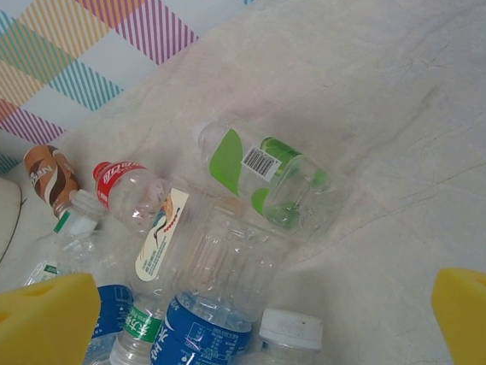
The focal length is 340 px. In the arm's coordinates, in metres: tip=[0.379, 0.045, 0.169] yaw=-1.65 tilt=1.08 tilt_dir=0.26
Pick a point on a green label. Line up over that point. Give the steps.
Green label: pixel (143, 326)
Spot straight below the gripper: (399, 322)
Error right in the picture ≈ -0.187 m
Error up in the picture ≈ 0.002 m
Picture right, in the arm's axes = (cos(yaw), sin(yaw)) = (cos(-1.65), sin(-1.65)) = (-0.079, -0.997)
Picture up, in the arm's axes = (-sin(yaw), cos(yaw)) = (0.997, -0.079)
Move = error right × picture right + error up × picture up = -0.187 × (-0.079, -0.997) + 0.002 × (0.997, -0.079) = (0.017, 0.186) m
New position = tip + move = (0.379, 0.045) + (0.017, 0.186) = (0.396, 0.231) m
Distance to move = √(0.017² + 0.186²) = 0.187 m
Lined up already (within 0.02 m)? 0.187 ≥ 0.02, so no
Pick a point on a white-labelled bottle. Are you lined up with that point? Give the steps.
White-labelled bottle: pixel (297, 194)
Spot straight below the gripper: (399, 322)
Error right in the picture ≈ -0.042 m
Error up in the picture ≈ 0.081 m
Picture right, in the arm's axes = (cos(yaw), sin(yaw)) = (cos(-1.65), sin(-1.65)) = (-0.079, -0.997)
Picture up, in the arm's axes = (-sin(yaw), cos(yaw)) = (0.997, -0.079)
Move = error right × picture right + error up × picture up = -0.042 × (-0.079, -0.997) + 0.081 × (0.997, -0.079) = (0.084, 0.035) m
New position = tip + move = (0.379, 0.045) + (0.084, 0.035) = (0.463, 0.080) m
Distance to move = √(0.084² + 0.035²) = 0.091 m
Lined up (within 0.02 m)? 0.091 ≥ 0.02, so no
